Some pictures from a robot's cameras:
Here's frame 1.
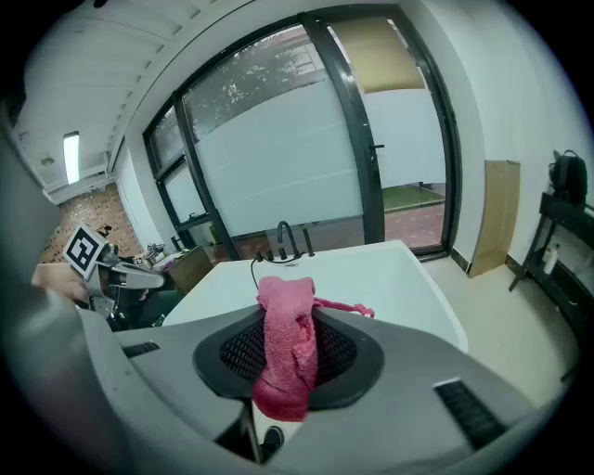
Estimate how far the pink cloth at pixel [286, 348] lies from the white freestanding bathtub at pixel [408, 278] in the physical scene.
The distance is about 78.6 cm.

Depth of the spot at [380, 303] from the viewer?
About 79.5 cm from the camera.

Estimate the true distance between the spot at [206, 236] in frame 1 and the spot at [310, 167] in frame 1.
They're about 171.7 cm apart.

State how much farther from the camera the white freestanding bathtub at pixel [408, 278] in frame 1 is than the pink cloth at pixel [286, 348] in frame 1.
50.1 cm, approximately.

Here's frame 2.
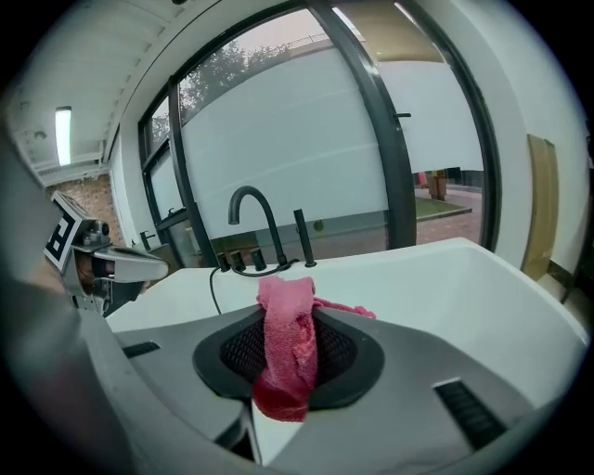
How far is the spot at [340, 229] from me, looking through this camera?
The spot at [340, 229] sits about 91.8 cm away.

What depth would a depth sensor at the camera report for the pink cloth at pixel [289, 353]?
Roughly 7.8 cm.

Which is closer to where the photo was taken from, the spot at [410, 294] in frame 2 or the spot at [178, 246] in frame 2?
That would be the spot at [410, 294] in frame 2.

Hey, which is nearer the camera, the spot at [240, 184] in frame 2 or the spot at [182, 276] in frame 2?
Should be the spot at [182, 276] in frame 2.

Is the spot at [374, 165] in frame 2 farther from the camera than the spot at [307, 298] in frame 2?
Yes

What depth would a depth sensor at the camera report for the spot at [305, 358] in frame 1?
Somewhere near 7.4 cm.

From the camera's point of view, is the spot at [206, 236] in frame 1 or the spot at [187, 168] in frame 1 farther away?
The spot at [206, 236] in frame 1 is further.

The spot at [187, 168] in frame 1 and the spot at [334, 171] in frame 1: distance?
Approximately 163.3 cm.

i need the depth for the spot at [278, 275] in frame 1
About 98.8 cm from the camera.

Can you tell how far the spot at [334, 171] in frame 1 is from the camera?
It's about 108.8 cm away.

